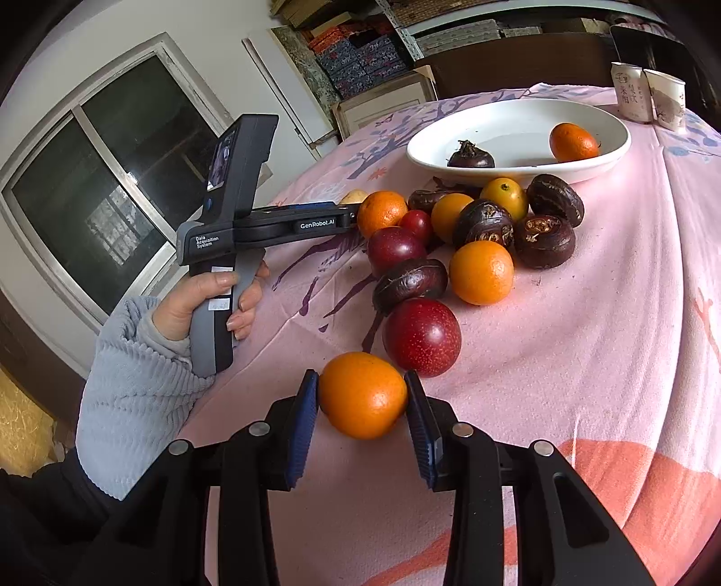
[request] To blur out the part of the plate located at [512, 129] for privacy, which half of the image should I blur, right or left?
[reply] right
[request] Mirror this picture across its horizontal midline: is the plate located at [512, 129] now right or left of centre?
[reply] right
